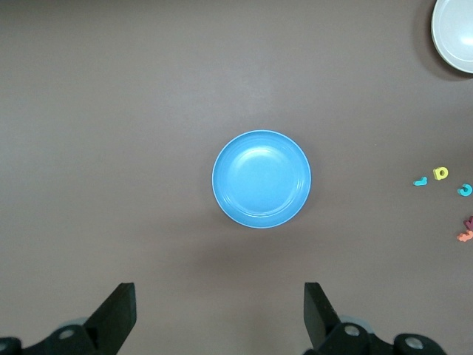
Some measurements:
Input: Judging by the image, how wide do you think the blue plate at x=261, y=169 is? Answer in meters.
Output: 0.195
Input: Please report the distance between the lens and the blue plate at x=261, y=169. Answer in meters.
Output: 0.586
